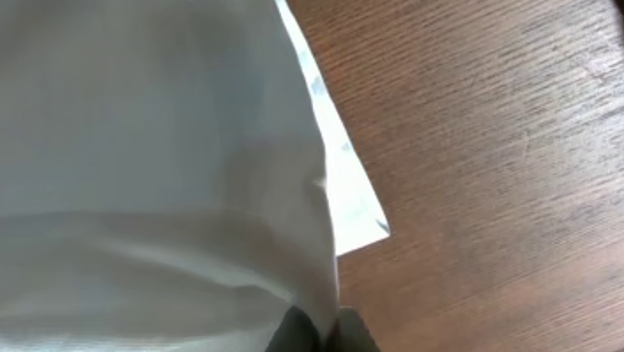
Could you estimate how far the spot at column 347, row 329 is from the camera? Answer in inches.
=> About 3.3 inches
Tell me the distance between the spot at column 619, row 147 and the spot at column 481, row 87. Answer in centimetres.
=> About 6.8 centimetres
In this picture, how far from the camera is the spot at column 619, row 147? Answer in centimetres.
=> About 23.6 centimetres
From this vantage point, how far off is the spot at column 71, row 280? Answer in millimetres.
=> About 245 millimetres
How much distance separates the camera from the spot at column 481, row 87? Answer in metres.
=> About 0.219 metres
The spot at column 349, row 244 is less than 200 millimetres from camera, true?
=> Nope
